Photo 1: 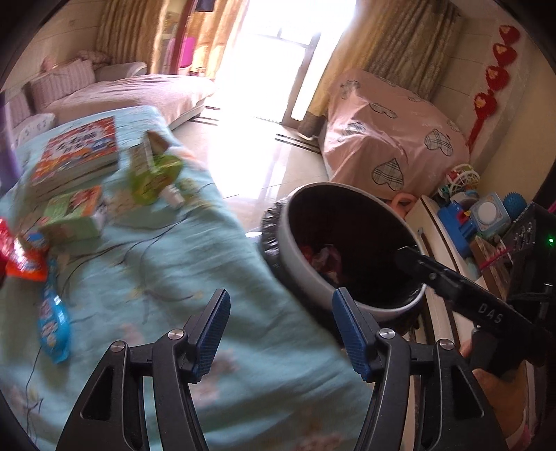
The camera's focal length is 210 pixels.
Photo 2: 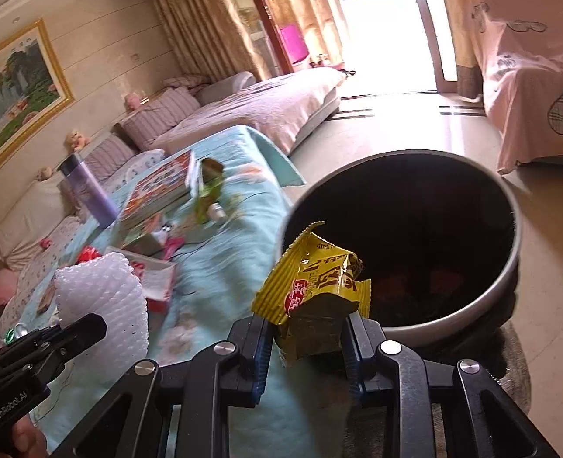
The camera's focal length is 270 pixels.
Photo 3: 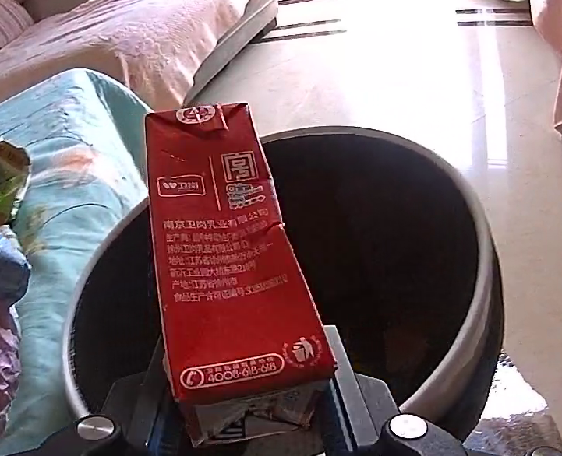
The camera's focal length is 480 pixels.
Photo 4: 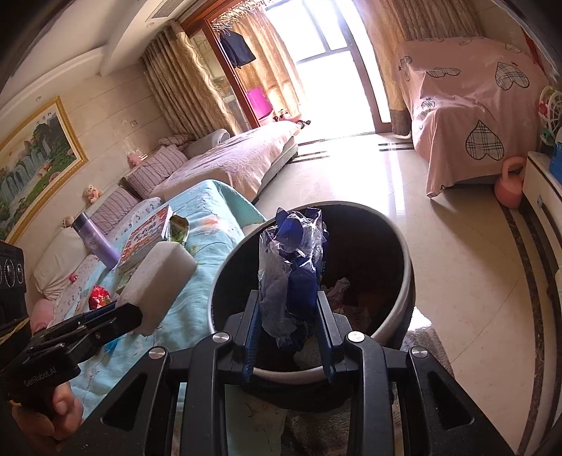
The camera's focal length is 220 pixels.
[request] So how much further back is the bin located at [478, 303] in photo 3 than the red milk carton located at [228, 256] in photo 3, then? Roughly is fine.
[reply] 5 cm
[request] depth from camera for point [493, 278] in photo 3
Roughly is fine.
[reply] 17 cm
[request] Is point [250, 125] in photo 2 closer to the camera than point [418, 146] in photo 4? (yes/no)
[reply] no
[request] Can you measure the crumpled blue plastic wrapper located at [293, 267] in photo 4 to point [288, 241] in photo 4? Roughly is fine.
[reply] 2 cm
